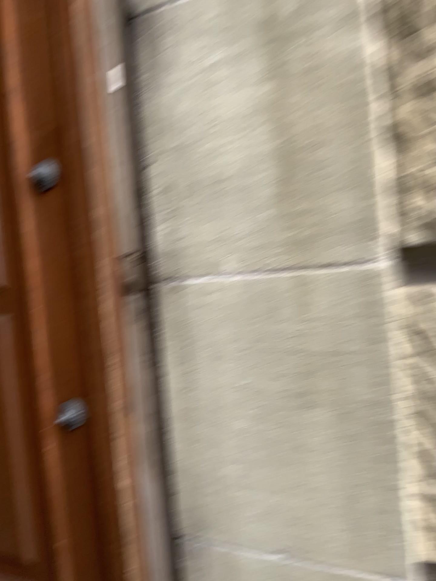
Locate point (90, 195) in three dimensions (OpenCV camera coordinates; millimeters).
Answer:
(-256, -187, 971)

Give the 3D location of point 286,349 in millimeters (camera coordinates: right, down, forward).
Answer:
(116, 104, 836)

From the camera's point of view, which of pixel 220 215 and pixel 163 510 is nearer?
pixel 220 215

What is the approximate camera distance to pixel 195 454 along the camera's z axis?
3.08 ft

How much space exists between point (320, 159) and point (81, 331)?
60 cm

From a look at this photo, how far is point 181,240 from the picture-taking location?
3.01 ft

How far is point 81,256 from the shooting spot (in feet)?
3.28

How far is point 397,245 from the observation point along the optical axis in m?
0.75

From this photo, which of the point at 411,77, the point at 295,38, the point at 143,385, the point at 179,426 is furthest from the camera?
the point at 143,385

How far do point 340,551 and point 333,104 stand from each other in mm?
736

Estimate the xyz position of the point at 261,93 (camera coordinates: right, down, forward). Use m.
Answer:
(0.07, -0.33, 0.82)

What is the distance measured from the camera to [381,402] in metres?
0.77

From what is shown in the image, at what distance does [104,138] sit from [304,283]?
1.70 feet

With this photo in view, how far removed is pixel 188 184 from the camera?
2.96ft

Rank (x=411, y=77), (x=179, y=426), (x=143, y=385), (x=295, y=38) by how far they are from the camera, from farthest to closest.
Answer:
(x=143, y=385)
(x=179, y=426)
(x=295, y=38)
(x=411, y=77)

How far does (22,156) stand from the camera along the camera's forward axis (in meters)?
1.05

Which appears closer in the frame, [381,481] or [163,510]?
[381,481]

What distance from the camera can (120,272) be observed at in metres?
1.01

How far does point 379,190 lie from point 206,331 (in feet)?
1.28

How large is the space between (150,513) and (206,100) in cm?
84

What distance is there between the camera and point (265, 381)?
2.81 ft

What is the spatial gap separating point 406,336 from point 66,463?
770mm

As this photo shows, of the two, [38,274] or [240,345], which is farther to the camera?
[38,274]
